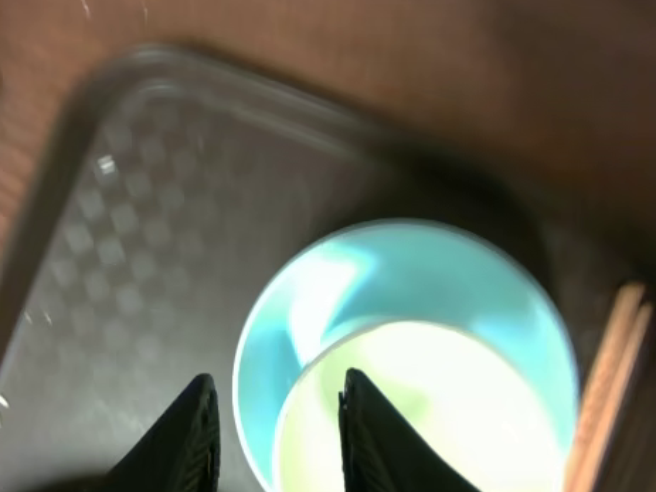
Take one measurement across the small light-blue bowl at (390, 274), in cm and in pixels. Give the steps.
True size ~ 11.8 cm
Edges: (235, 360), (573, 360)
Apparent size = 573 - 235 = 338 px
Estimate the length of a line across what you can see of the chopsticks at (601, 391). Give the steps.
True size ~ 1.7 cm
Edges: (585, 386), (624, 399)
Apparent size = sqrt((624 - 585)**2 + (399 - 386)**2) = 41 px
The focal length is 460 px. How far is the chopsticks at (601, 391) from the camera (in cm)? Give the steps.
Distance from the camera = focal length * true size / apparent size = 460 * 1.7 / 41 = 19.1 cm
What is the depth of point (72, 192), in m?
0.23
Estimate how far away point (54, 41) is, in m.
0.23
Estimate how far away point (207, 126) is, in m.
0.22
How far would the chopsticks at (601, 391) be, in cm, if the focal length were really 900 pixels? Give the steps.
Distance from the camera = focal length * true size / apparent size = 900 * 1.7 / 41 = 37.3 cm
